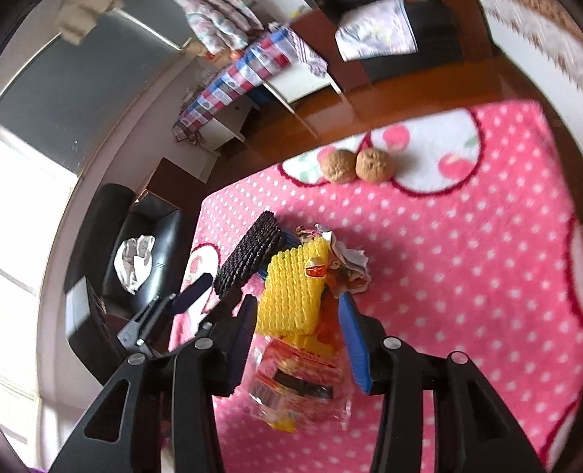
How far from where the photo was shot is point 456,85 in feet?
2.246

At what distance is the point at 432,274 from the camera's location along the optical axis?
0.148 metres

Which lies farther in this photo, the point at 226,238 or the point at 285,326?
the point at 226,238

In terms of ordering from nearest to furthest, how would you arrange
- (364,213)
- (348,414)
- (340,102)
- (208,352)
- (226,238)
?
(208,352) → (348,414) → (364,213) → (226,238) → (340,102)

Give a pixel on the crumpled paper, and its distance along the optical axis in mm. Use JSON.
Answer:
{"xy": [350, 265], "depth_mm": 173}

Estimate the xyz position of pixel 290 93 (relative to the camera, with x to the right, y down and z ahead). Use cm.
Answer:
(-0.9, -90.3, 128.3)

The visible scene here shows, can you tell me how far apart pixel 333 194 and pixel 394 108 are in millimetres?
944

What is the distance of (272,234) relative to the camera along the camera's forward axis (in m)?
0.226

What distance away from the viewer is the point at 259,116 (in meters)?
1.777

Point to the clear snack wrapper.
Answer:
(300,384)

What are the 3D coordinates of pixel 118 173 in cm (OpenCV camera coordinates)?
(-122.4, -44.6, 127.8)

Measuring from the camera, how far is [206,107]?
1391mm

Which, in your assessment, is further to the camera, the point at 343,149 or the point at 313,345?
the point at 343,149

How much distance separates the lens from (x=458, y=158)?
15.8 cm

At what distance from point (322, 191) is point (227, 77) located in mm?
1345

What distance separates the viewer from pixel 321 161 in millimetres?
228

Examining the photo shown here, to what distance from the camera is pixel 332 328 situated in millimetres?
183

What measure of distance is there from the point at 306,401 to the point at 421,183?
198 millimetres

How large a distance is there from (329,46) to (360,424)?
4.271 ft
